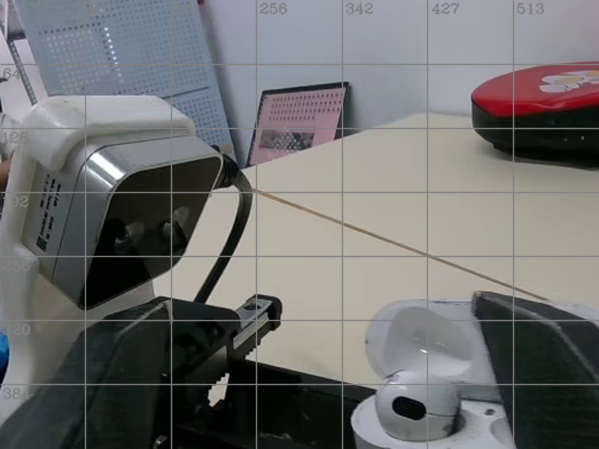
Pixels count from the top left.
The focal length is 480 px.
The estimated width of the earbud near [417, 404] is 1.6 cm.
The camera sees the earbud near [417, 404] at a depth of 9.2 cm.
